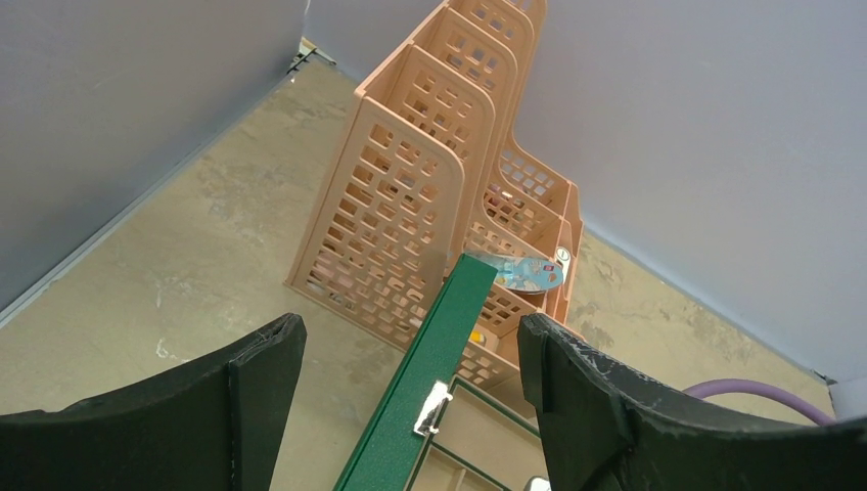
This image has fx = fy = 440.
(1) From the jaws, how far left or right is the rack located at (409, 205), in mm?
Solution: left 15
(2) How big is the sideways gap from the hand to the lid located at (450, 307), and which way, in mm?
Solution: right 14
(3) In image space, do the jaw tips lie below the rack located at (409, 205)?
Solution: yes
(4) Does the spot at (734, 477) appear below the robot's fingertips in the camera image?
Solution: yes
